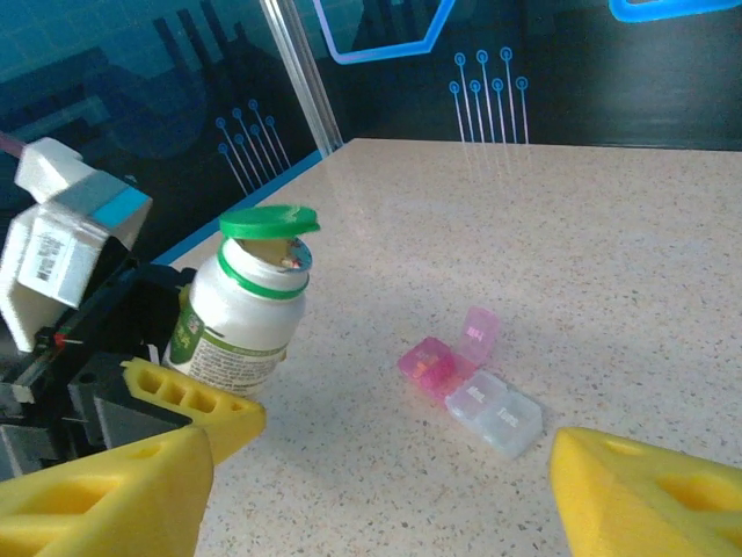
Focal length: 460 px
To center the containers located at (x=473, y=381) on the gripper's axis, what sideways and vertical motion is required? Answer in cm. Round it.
right 7, then down 14
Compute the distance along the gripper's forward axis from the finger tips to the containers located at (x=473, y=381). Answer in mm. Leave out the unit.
194
